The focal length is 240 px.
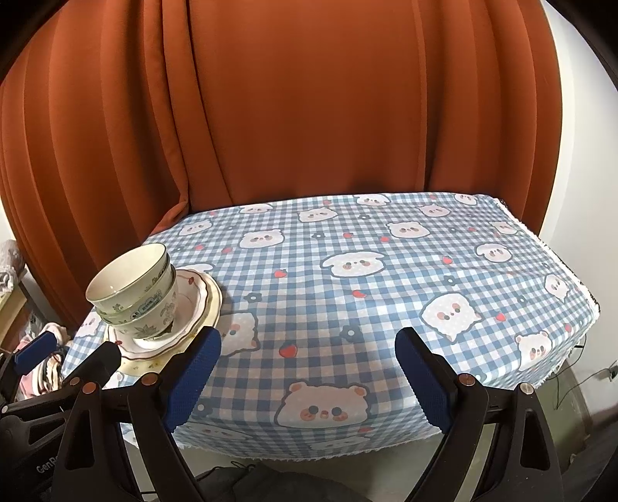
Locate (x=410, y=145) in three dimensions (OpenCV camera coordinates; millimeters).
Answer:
(298, -345, 580)

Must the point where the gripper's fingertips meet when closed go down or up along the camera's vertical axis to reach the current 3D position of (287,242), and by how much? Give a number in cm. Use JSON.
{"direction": "up", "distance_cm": 8.4}

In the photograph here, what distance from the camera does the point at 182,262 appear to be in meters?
0.470

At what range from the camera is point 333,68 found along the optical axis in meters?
0.452

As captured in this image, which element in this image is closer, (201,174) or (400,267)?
(400,267)

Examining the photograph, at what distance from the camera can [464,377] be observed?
2.71 inches

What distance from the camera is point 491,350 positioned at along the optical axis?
243 mm

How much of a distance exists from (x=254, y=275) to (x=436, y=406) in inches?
14.92

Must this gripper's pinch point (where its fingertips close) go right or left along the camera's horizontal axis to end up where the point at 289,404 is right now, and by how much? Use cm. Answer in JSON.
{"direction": "left", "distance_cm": 2.1}

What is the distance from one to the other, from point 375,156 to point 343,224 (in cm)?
25.5

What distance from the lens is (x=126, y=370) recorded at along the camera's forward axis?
0.690ft

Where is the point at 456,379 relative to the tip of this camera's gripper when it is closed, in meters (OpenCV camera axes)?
(0.055, 0.007, -0.060)

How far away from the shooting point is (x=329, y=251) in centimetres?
46.3

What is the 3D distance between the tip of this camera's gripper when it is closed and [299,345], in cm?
17.9

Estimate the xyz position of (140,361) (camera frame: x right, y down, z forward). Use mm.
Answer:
(-202, 117, 219)

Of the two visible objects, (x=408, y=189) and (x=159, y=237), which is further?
(x=408, y=189)

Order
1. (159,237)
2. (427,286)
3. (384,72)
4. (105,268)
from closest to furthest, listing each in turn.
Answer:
1. (105,268)
2. (427,286)
3. (384,72)
4. (159,237)

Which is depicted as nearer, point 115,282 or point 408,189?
point 115,282

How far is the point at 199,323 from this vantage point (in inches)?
10.62

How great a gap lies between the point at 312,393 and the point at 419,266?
11.69 inches

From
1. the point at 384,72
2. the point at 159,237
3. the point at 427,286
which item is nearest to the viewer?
the point at 427,286

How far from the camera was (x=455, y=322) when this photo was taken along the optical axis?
29.4 cm

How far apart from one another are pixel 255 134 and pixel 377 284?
0.490 metres

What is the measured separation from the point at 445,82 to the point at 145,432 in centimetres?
84.7

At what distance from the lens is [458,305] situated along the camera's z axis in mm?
318

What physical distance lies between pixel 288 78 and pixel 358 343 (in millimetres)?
609

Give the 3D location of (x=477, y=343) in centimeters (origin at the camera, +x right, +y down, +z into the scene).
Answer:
(23.7, 11.0, 25.8)
